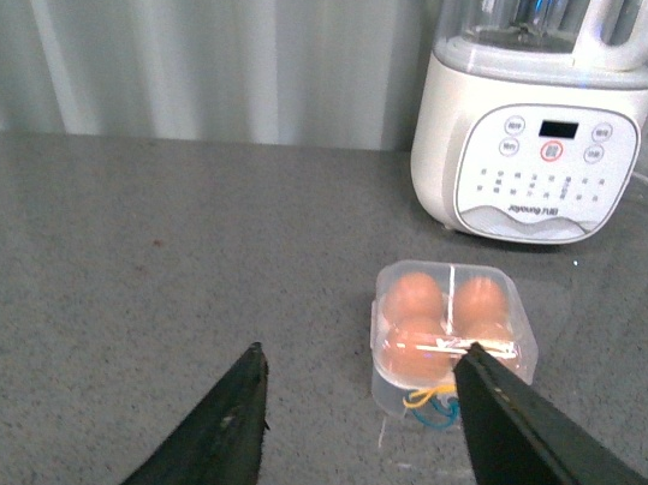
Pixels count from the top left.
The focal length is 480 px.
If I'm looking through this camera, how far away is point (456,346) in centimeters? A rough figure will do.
29 cm
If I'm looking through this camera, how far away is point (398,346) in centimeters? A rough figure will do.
29 cm
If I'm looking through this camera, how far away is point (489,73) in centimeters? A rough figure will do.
42 cm
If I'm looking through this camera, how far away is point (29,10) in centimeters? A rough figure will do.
64 cm
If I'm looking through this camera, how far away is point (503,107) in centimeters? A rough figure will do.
41 cm
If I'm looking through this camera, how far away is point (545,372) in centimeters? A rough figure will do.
35 cm
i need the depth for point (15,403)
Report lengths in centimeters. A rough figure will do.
30 cm
